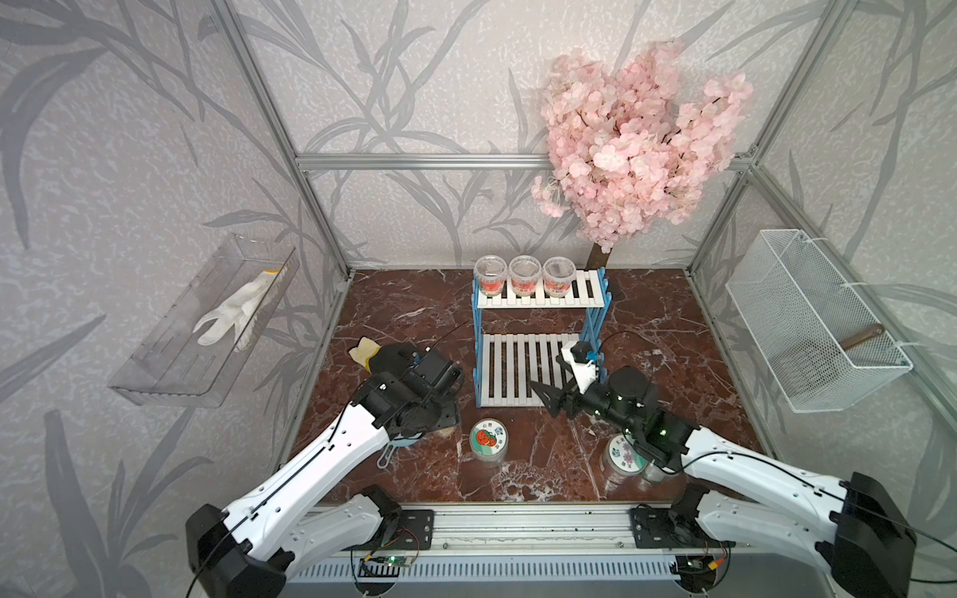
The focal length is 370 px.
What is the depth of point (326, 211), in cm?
108.5
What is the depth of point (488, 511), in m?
0.78
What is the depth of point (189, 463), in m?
0.67
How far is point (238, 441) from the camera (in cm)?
79.1
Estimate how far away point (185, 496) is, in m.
0.66
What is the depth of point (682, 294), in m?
1.17
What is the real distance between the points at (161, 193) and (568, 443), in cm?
92.6
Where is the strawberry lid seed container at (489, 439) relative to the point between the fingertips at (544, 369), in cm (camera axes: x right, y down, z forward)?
-11.4, 15.9, 4.0
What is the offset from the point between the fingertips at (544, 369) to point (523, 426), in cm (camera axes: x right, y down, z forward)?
-3.5, 16.8, 14.6
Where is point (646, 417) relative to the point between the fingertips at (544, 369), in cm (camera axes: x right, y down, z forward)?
14.1, 4.2, -17.5
